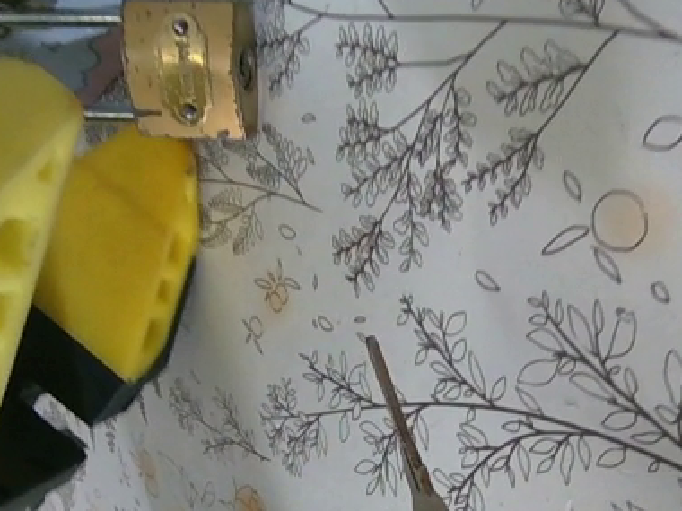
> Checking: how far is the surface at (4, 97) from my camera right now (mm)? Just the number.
125
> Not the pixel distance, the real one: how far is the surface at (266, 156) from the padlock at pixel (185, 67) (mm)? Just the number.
26
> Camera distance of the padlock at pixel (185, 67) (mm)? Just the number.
159
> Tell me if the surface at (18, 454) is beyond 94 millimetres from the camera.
yes
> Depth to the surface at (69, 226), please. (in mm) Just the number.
185
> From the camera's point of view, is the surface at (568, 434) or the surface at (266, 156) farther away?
surface at (266, 156)
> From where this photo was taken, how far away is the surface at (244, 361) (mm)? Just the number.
191
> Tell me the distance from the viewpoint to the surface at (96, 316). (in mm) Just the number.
184
